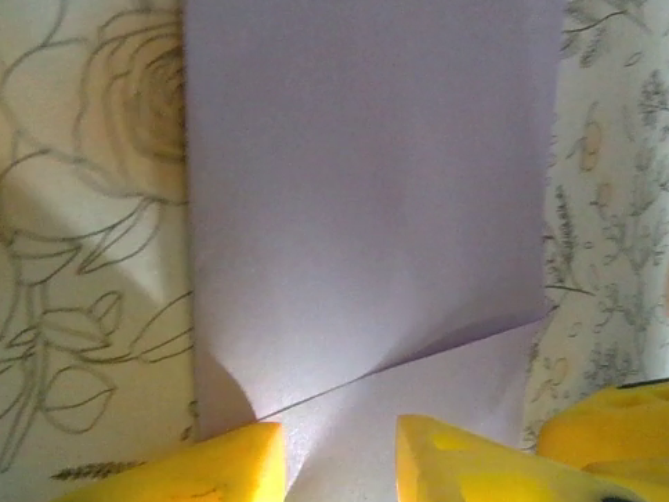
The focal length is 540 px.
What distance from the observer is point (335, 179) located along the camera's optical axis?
0.094 metres

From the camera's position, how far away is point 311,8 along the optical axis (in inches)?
3.34

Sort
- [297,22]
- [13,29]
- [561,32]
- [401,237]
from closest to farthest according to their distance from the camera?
1. [13,29]
2. [297,22]
3. [401,237]
4. [561,32]

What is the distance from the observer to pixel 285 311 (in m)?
0.093

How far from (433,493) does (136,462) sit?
0.044 m

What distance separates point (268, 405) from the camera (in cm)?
9.4

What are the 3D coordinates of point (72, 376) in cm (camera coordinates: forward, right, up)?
(7.2, -3.5, -1.7)

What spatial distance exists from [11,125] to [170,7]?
25mm

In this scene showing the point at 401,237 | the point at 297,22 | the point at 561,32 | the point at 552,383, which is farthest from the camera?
the point at 552,383

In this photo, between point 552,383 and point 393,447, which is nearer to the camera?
point 393,447

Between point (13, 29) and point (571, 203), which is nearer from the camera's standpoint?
point (13, 29)

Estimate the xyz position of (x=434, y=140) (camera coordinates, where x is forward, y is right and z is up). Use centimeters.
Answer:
(10.9, 2.0, 2.2)

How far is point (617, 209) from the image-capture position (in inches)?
6.64

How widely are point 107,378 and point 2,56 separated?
0.141 feet

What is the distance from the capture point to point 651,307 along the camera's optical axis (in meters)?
0.204

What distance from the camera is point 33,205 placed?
0.213 feet

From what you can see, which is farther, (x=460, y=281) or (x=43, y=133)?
(x=460, y=281)

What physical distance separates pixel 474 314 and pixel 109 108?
9.3 cm

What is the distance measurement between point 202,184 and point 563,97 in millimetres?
101

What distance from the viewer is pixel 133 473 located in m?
0.073

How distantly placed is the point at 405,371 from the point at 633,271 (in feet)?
0.377

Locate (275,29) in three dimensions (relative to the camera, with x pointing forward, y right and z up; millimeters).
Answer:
(81, -9, 34)

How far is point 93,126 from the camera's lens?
6.7cm
